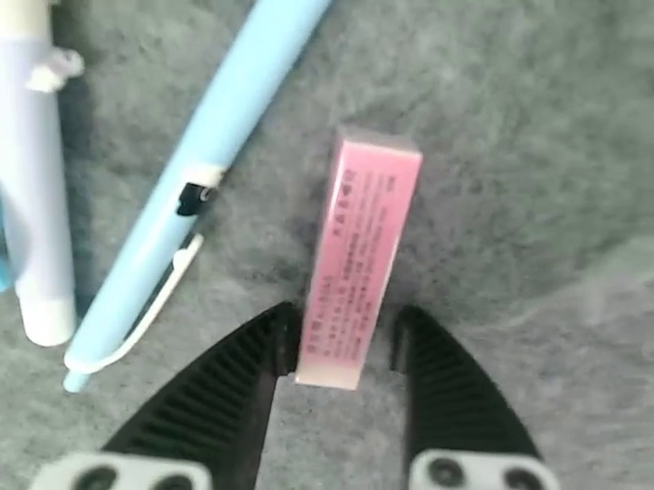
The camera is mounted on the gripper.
(1) What's the distance to the white pen at (30, 184) from the camera position? Reply in plain English.
Solution: From the viewpoint of this photo, the white pen at (30, 184) is 95 mm away.
(2) State how much farther from the camera the spot at pixel (203, 340) is than the pink eraser at (360, 270). Reply in plain English.
Solution: Compared with the pink eraser at (360, 270), the spot at pixel (203, 340) is farther from the lens by 24 mm.
(3) Looking at this photo, what's the depth of the light blue pen at (204, 173)? Reply in plain English.
Solution: The camera is separated from the light blue pen at (204, 173) by 94 mm.
(4) Please tell me the depth of the spot at pixel (100, 397) as seen from the camera. Reply in plain English.
Solution: The camera is separated from the spot at pixel (100, 397) by 137 mm.
(5) Need depth of the spot at pixel (388, 147) from the camera. Reply in plain English.
Solution: Seen from the camera, the spot at pixel (388, 147) lies at a depth of 91 mm.
(6) For this image, determine the depth of the spot at pixel (274, 131). Reply in plain English.
Solution: The spot at pixel (274, 131) sits 99 mm from the camera.
